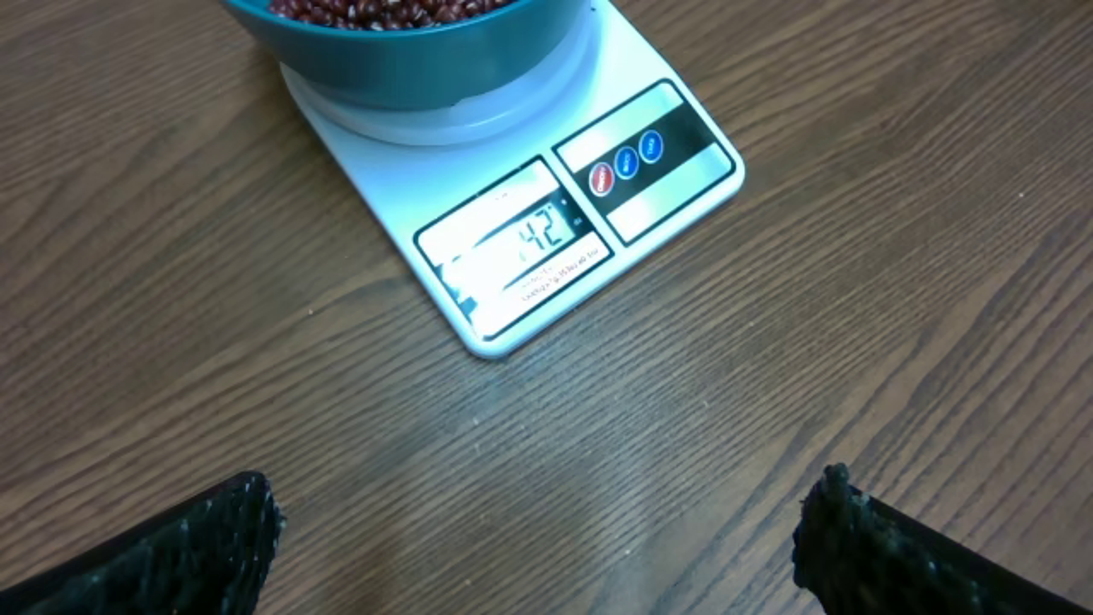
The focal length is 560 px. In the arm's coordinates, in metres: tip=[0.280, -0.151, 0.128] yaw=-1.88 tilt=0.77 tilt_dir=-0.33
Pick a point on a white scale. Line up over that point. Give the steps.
White scale: pixel (530, 187)
Spot straight below the gripper: (536, 496)
Offset right in the picture ≈ -0.005 m
Offset up in the picture ≈ 0.128 m
Picture right, in the arm's axes = (cos(yaw), sin(yaw)) = (cos(-1.88), sin(-1.88)) = (-0.304, -0.953)
Picture up, in the arm's axes = (-sin(yaw), cos(yaw)) = (0.953, -0.304)
Move = offset right × picture right + offset up × picture up = -0.005 × (-0.304, -0.953) + 0.128 × (0.953, -0.304) = (0.124, -0.034) m
Goal = tip + move = (0.280, -0.151) + (0.124, -0.034) = (0.404, -0.185) m
Distance to move = √(0.124² + (-0.034)²) = 0.129 m
Lined up already (within 0.02 m)? 0.129 ≥ 0.02, so no
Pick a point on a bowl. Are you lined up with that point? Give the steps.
Bowl: pixel (403, 69)
Spot straight below the gripper: (536, 496)
Offset right in the picture ≈ -0.047 m
Offset up in the picture ≈ 0.134 m
Picture right, in the arm's axes = (cos(yaw), sin(yaw)) = (cos(-1.88), sin(-1.88)) = (-0.304, -0.953)
Picture up, in the arm's axes = (-sin(yaw), cos(yaw)) = (0.953, -0.304)
Move = offset right × picture right + offset up × picture up = -0.047 × (-0.304, -0.953) + 0.134 × (0.953, -0.304) = (0.142, 0.004) m
Goal = tip + move = (0.280, -0.151) + (0.142, 0.004) = (0.422, -0.147) m
Distance to move = √(0.142² + 0.004²) = 0.142 m
Lined up (within 0.02 m)? 0.142 ≥ 0.02, so no
